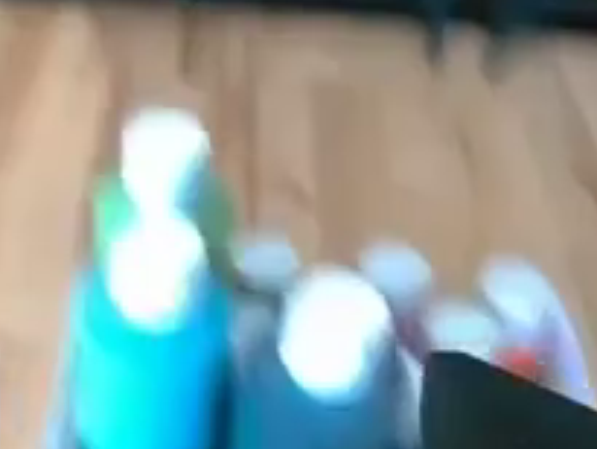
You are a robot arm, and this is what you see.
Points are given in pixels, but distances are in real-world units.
straight-line distance the spot at pixel (359,199) to the spot at pixel (91,371) ... 11.8in
est. distance the spot at pixel (208,447) to the spot at pixel (525,65) ... 18.2in
the spot at pixel (534,120) to the spot at pixel (438,193) dist ... 4.2in
farther from lens, the spot at pixel (88,211) or the spot at pixel (208,447) ... the spot at pixel (88,211)
